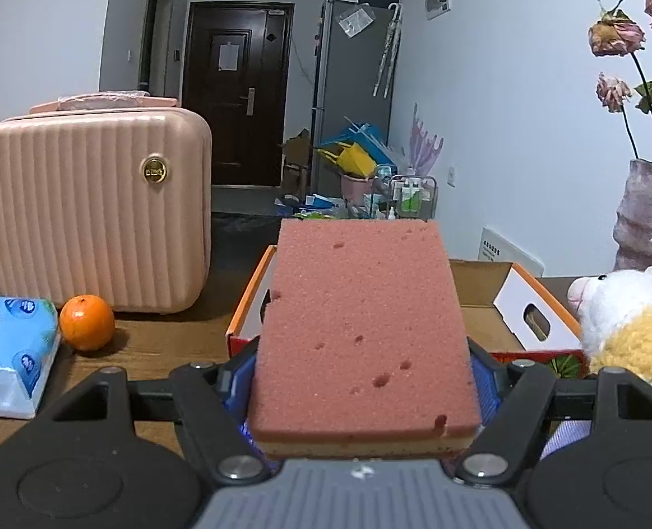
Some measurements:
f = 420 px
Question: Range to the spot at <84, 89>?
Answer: That's 2.10 m.

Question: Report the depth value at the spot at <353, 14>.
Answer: The camera is 2.55 m from the spot at <353, 14>.

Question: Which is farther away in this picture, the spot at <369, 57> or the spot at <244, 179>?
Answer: That would be the spot at <244, 179>.

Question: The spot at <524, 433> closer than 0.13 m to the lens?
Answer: Yes.

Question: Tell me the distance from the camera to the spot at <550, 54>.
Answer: I'd say 1.05 m.

